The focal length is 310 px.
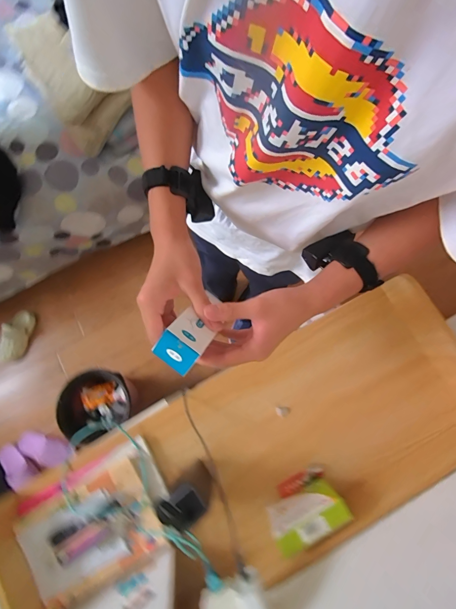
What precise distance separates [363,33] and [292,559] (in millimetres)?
600

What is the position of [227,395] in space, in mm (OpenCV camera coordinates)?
(-2, 172, 594)

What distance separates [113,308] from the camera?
1532 mm

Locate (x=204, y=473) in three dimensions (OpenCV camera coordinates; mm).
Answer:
(-40, 288, 540)

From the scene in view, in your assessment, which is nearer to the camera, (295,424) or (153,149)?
(153,149)

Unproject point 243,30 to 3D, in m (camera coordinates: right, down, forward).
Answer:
(0.011, -0.196, 0.220)

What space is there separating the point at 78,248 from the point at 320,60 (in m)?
1.498

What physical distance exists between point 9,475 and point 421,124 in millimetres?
1819

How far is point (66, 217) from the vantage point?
1232mm

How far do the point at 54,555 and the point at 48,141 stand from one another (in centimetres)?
135.8

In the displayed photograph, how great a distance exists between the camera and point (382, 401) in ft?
1.942

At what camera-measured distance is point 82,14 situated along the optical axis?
26.7 cm

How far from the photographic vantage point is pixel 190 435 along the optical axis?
0.561m

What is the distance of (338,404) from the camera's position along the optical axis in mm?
597

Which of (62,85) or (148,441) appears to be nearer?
(148,441)

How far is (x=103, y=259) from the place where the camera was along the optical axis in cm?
155.4

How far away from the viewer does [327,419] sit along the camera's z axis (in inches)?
23.28

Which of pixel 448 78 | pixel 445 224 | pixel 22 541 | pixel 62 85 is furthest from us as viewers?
pixel 62 85

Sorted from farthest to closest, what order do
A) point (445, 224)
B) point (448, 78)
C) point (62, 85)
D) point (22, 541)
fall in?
point (62, 85) > point (22, 541) > point (445, 224) > point (448, 78)

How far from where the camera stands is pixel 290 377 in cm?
60.3

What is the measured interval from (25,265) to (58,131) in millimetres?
578

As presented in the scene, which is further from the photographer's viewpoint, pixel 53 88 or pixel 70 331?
pixel 70 331
